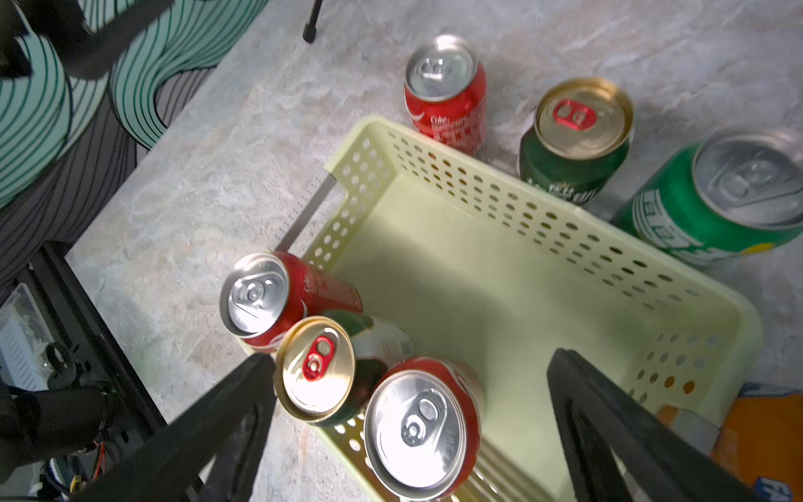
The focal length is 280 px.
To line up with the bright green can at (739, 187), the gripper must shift right.
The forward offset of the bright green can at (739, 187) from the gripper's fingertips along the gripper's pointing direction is 82 millimeters.
